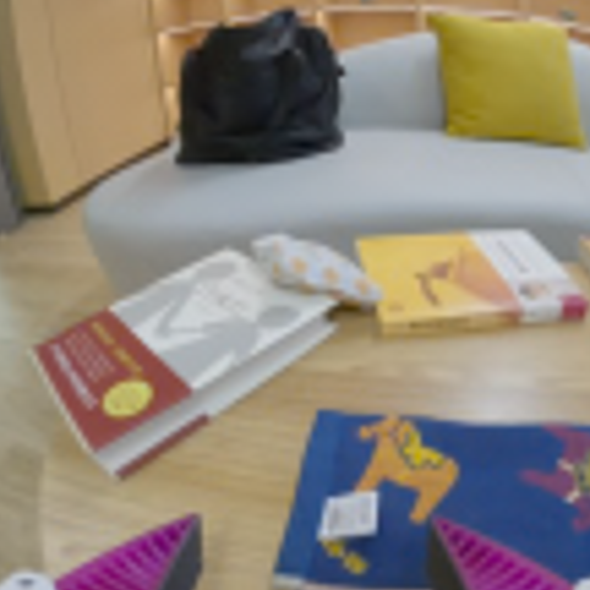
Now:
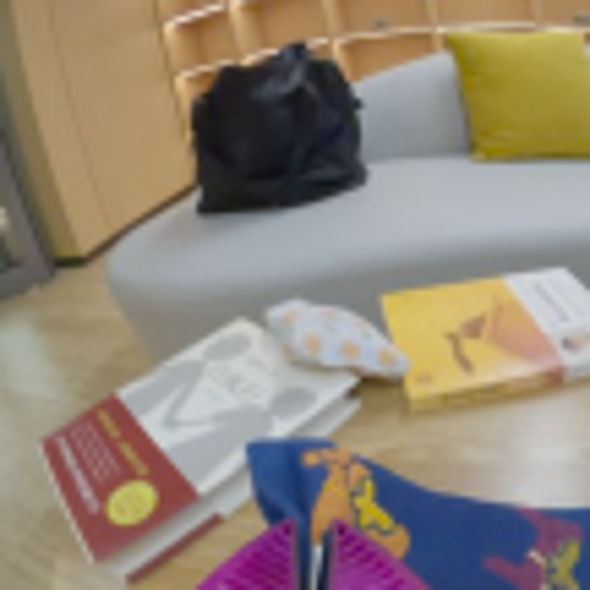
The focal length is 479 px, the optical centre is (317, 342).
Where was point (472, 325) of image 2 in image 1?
[439, 268]
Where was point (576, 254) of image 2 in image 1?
[539, 223]
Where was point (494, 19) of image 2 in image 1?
[481, 5]
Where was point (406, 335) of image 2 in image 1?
[379, 272]
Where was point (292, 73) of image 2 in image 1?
[281, 37]
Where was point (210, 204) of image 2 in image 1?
[189, 156]
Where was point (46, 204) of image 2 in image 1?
[20, 151]
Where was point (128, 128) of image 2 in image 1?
[107, 81]
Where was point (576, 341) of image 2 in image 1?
[533, 290]
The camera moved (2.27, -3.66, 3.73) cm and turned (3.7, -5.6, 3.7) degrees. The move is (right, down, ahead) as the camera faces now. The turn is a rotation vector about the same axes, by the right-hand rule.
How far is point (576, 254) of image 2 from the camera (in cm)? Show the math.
Match in image 1: (539, 223)
Lens distortion: too large to triangulate
Estimated depth ≈ 70.9 cm
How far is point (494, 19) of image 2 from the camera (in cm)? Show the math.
Match in image 1: (481, 5)
Lens distortion: too large to triangulate
Estimated depth ≈ 205.0 cm
